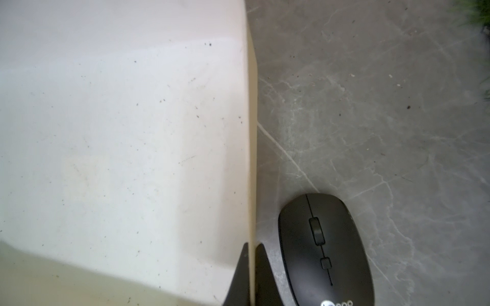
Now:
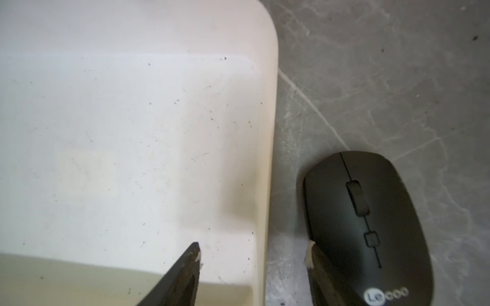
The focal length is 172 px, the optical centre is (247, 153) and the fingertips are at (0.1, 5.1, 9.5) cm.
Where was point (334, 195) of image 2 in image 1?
[300, 228]
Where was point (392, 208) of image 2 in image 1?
[342, 240]
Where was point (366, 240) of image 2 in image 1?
[321, 264]
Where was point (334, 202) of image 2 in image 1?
[300, 234]
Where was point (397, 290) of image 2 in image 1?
[345, 302]
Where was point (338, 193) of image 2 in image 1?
[303, 227]
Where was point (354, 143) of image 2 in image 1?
[320, 184]
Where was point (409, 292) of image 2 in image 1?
[354, 304]
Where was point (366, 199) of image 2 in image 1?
[323, 232]
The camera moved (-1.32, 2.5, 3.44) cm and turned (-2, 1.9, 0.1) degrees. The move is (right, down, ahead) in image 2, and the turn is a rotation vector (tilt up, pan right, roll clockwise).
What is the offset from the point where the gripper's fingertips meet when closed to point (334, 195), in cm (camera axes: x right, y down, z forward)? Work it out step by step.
In image 1: (300, 228)
Lens distortion: small
Corrected for the turn = (300, 228) rotated by (2, -1.9, -0.1) degrees = (293, 220)
Parallax in x = 293 − 334 = -41 px
Pixels from centre = 293 − 247 = 46 px
Depth = (focal length × move right − pixels from centre × move ahead) / parallax = (172 × (-1.32) − 46 × 3.44) / (-41) = (-227.04 − 158.24) / (-41) = -385.28 / (-41) = 9.4 cm
Right of the camera ≈ 4.7 cm
Down from the camera ≈ 2.1 cm
From the fingertips = (right, down, depth) − fingertips = (4.7, 2.1, 9.4) − (0.1, 5.1, 9.5) = (4.6, -3.0, -0.1) cm
Between the fingers? no
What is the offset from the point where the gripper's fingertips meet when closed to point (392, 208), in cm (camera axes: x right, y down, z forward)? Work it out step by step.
In image 1: (342, 240)
Lens distortion: small
Corrected for the turn = (342, 240) rotated by (2, -1.9, -0.1) degrees = (333, 231)
Parallax in x = 333 − 392 = -59 px
Pixels from centre = 333 − 247 = 86 px
Depth = (focal length × move right − pixels from centre × move ahead) / parallax = (172 × (-1.32) − 86 × 3.44) / (-59) = (-227.04 − 295.84) / (-59) = -522.88 / (-59) = 8.9 cm
Right of the camera = (x − centre x) × depth / focal length = (392 − 247) × 8.9 / 172 = 7.5 cm
Down from the camera = (y − centre y) × depth / focal length = (208 − 153) × 8.9 / 172 = 2.8 cm
From the fingertips = (right, down, depth) − fingertips = (7.5, 2.8, 8.9) − (0.1, 5.1, 9.5) = (7.4, -2.3, -0.6) cm
Between the fingers? no
